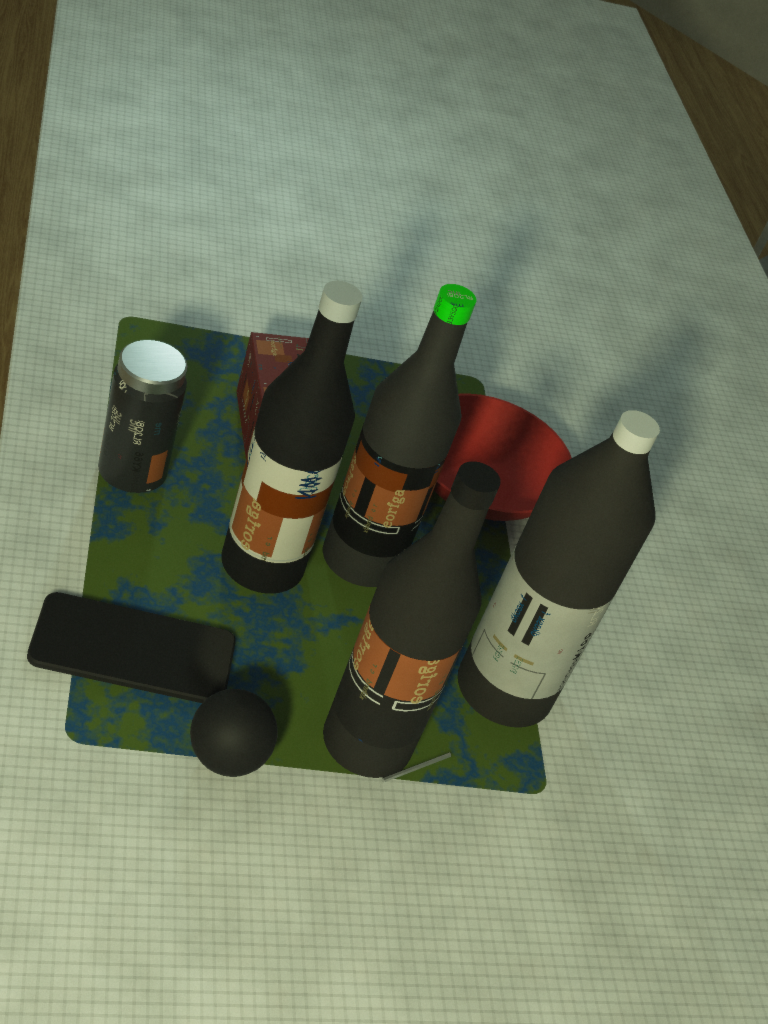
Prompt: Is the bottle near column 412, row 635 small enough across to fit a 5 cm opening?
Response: no

